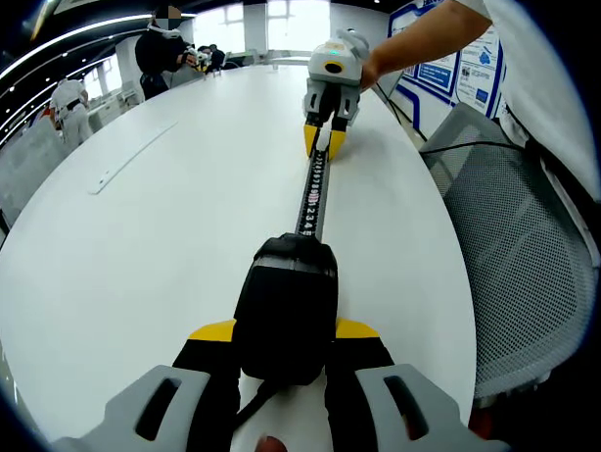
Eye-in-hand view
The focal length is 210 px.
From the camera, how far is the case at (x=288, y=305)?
0.076 meters
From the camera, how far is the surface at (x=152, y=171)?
0.277 meters
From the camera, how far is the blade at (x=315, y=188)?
0.242 meters
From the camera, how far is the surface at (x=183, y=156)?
0.303 meters
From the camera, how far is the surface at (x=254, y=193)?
0.243 meters
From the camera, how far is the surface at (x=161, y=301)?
0.146 meters
